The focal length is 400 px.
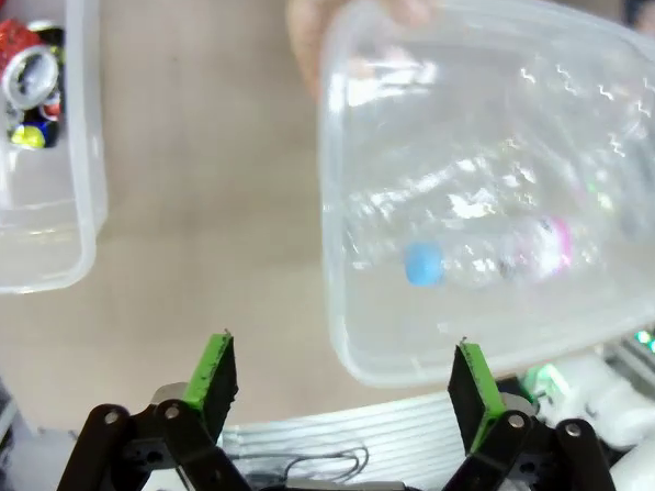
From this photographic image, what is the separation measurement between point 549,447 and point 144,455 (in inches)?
4.39

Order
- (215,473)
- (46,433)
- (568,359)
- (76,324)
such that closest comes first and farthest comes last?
1. (215,473)
2. (76,324)
3. (568,359)
4. (46,433)

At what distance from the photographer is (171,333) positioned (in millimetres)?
407

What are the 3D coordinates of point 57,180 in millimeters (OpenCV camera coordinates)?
(-266, -65, 327)

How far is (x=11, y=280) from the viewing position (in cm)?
27.2

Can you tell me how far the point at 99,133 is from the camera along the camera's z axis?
1.044 feet

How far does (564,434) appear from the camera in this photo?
0.086 meters

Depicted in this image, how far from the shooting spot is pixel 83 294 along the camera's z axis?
1.226 ft

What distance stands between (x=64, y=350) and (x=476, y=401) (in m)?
0.466

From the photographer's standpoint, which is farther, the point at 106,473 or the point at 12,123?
the point at 12,123

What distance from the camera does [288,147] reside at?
35.8cm

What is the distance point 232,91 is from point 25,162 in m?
0.225

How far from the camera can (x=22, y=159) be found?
311mm

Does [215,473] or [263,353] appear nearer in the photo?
[215,473]

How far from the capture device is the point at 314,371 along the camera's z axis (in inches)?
17.96

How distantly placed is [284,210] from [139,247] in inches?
5.93

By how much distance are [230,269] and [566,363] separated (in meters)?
0.685

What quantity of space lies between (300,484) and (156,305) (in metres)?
0.361

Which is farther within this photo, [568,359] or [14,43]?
[568,359]

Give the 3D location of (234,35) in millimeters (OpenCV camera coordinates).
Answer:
(-82, -185, 312)

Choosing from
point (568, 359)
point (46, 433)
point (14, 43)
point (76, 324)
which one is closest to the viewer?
point (14, 43)

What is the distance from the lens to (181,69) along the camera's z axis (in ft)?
1.034

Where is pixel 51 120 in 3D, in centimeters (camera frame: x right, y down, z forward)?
(-24.0, -11.0, 27.5)
